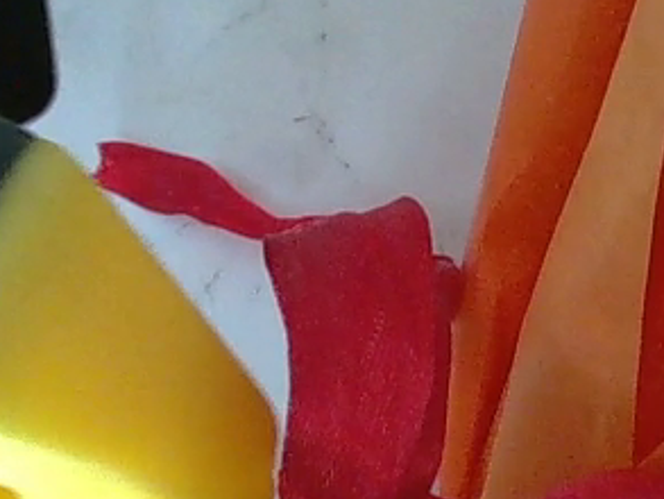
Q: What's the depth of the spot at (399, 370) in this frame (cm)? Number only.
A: 8.5
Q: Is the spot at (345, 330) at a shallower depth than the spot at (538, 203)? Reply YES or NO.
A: YES
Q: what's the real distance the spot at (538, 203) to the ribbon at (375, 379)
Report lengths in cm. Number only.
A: 6.8
